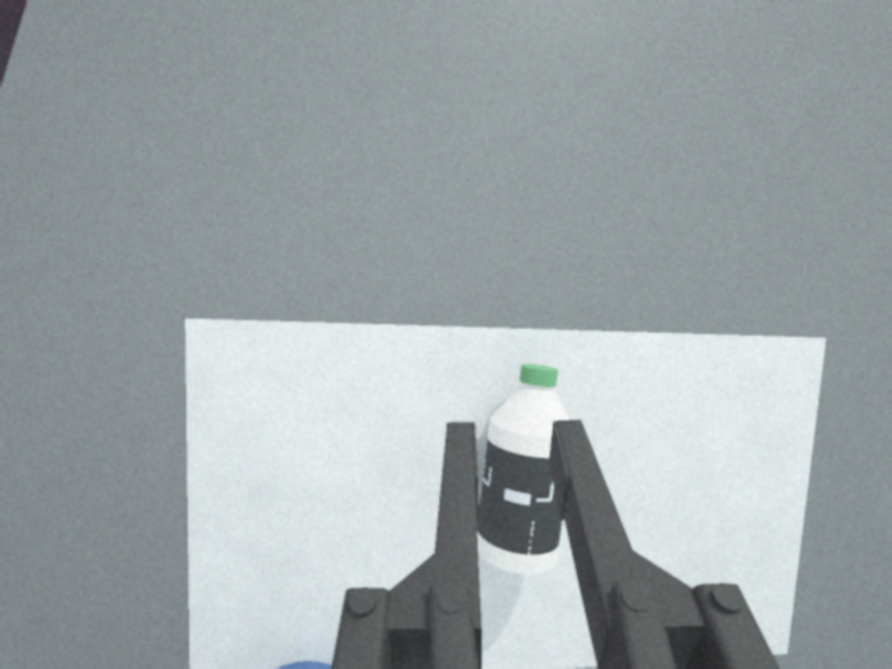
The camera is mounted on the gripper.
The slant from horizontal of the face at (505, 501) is 41°.
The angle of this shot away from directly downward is 10°.
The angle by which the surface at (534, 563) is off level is 9°.
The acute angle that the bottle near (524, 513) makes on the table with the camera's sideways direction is 83°.
